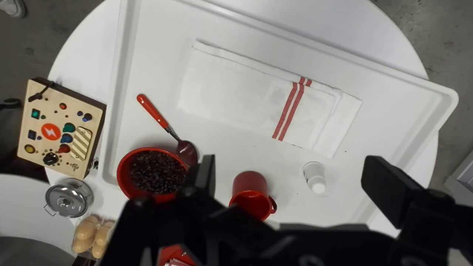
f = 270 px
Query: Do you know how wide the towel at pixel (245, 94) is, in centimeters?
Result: Something like 14.4 centimeters.
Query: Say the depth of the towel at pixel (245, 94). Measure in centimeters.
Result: Close to 55.3 centimeters.
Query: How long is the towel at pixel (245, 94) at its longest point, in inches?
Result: Somewhere around 14.0 inches.
